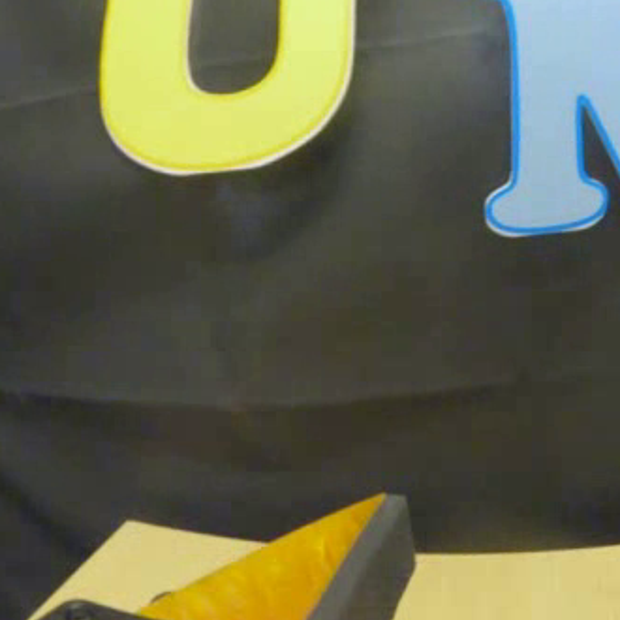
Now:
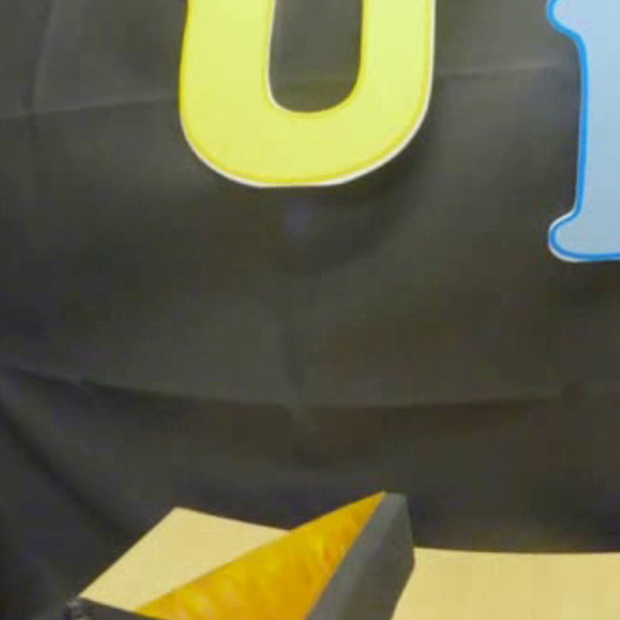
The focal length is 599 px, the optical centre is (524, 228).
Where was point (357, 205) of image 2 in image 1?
[287, 191]
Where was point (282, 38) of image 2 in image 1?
[202, 20]
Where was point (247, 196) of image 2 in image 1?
[172, 186]
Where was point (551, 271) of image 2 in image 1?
[491, 248]
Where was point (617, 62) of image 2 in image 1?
[547, 23]
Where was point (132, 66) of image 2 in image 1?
[55, 61]
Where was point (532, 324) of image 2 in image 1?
[476, 306]
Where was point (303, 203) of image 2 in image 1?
[230, 191]
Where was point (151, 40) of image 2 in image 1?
[73, 33]
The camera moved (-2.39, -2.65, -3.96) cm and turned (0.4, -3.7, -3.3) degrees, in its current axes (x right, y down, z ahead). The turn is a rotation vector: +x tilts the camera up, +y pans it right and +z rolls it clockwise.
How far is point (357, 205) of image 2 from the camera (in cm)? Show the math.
In image 1: (287, 191)
Lens distortion: too large to triangulate
Depth by eye ≈ 63.4 cm
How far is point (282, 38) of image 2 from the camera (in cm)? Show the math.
In image 1: (202, 20)
Lens distortion: too large to triangulate
Depth by eye ≈ 61.8 cm
